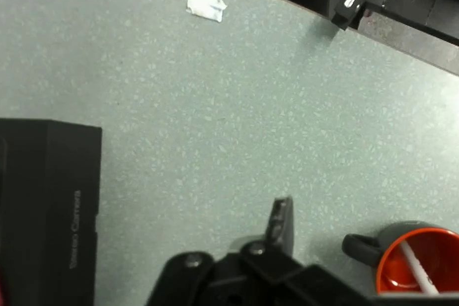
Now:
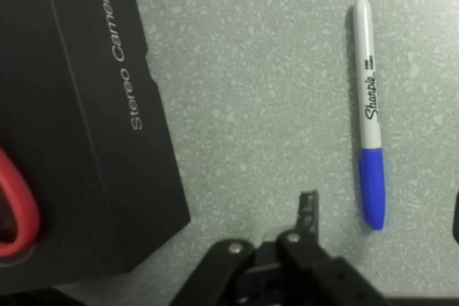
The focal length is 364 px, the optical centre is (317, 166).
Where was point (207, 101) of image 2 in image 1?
[123, 247]
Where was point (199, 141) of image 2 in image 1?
[113, 268]
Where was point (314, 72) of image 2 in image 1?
[188, 245]
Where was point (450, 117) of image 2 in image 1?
hidden
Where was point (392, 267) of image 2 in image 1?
out of view
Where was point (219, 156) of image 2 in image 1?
[122, 279]
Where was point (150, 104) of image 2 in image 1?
[88, 245]
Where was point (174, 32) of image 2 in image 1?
[115, 205]
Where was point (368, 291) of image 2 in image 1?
on the gripper
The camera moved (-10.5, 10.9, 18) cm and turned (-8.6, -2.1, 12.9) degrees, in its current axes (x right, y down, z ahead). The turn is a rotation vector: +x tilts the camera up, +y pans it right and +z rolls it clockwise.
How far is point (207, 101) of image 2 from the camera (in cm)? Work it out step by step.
Match in image 1: (123, 247)
Lens distortion: small
Without the rotation = (123, 247) rotated by (8.6, 2.1, -12.9) degrees = (161, 228)
Shift in y = 228 - 101 = 127 px
Pixels from centre = 228 - 166 = 62 px
Depth = (focal length * move down - pixels from centre * move ahead) / shift = (364 * 10.9 - 62 * 18) / 127 = (3967.6 - 1116) / 127 = 2851.6 / 127 = 22.5 cm
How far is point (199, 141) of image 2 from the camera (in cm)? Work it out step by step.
Match in image 1: (113, 268)
Lens distortion: small
Without the rotation = (113, 268) rotated by (8.6, 2.1, -12.9) degrees = (158, 249)
Shift in y = 249 - 141 = 108 px
Pixels from centre = 249 - 166 = 83 px
Depth = (focal length * move down - pixels from centre * move ahead) / shift = (364 * 10.9 - 83 * 18) / 108 = (3967.6 - 1494) / 108 = 2473.6 / 108 = 22.9 cm
